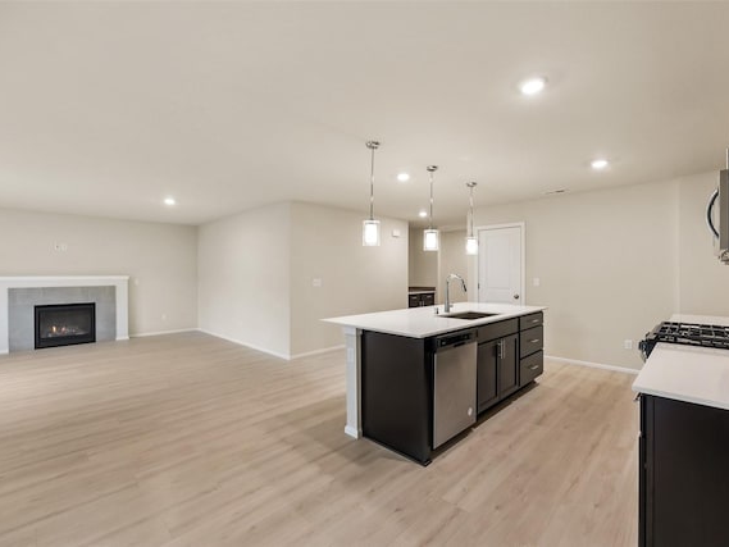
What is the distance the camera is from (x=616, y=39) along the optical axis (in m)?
1.70

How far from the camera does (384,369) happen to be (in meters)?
2.73

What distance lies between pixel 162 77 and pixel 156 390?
3447 mm

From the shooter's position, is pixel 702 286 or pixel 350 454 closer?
pixel 350 454

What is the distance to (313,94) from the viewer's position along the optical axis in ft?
7.31

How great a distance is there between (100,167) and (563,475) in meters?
5.07

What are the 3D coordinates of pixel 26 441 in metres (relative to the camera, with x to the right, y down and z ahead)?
(-2.76, 1.37, 2.85)

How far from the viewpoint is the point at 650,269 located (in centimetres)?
438

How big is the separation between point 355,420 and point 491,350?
4.56 ft

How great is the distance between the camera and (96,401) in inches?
146

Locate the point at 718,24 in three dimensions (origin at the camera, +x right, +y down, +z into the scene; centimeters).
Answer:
(163, -114, 161)

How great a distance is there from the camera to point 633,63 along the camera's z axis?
74.6 inches

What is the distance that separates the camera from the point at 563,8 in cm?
150

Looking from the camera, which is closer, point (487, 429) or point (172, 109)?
point (172, 109)

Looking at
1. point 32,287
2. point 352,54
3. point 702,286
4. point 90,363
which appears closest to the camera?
point 352,54

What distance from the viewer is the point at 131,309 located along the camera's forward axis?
24.3 feet

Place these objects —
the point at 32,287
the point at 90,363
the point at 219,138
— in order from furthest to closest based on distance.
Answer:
the point at 32,287, the point at 90,363, the point at 219,138

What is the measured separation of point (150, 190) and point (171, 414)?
308cm

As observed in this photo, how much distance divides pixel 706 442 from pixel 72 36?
3.24 m

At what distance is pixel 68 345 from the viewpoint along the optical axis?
257 inches

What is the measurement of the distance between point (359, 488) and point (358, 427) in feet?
2.27

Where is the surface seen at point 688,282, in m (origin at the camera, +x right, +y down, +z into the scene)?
(3.80, 0.10, 4.09)

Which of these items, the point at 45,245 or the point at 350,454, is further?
the point at 45,245
